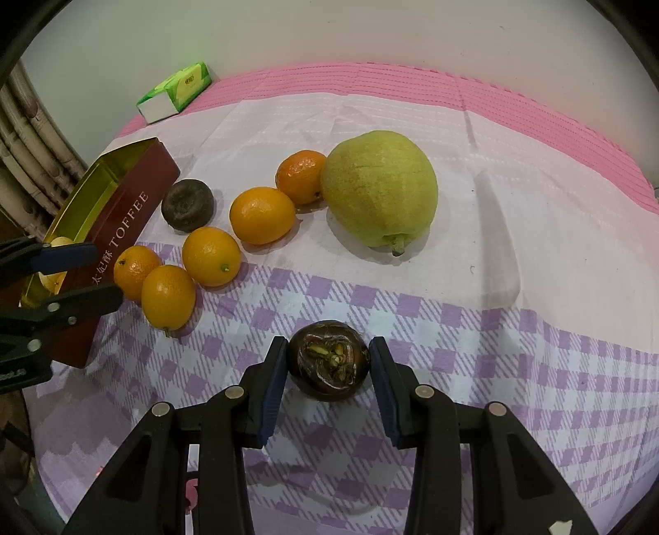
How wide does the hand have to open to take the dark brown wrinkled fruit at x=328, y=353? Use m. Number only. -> 0.036
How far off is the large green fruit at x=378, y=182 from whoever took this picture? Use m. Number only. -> 0.108
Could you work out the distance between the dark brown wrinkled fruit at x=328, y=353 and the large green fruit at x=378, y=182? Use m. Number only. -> 0.080
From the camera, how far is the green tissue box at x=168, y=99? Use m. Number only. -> 0.288
